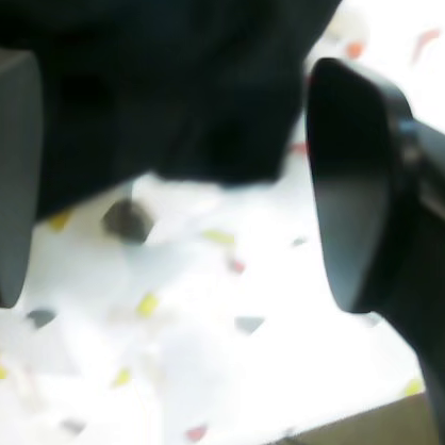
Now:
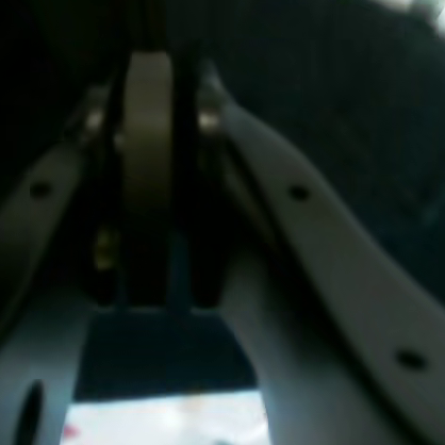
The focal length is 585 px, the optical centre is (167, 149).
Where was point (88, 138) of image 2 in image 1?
on the gripper
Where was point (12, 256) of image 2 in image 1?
on the gripper
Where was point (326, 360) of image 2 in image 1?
on the gripper
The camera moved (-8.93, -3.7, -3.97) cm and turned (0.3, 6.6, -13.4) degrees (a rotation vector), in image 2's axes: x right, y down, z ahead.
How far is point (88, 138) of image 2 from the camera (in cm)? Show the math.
In image 1: it moves with the camera, so can't triangulate
Depth ≈ 9.6 cm
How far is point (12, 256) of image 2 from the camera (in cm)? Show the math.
In image 1: it moves with the camera, so can't triangulate
Depth ≈ 7.2 cm
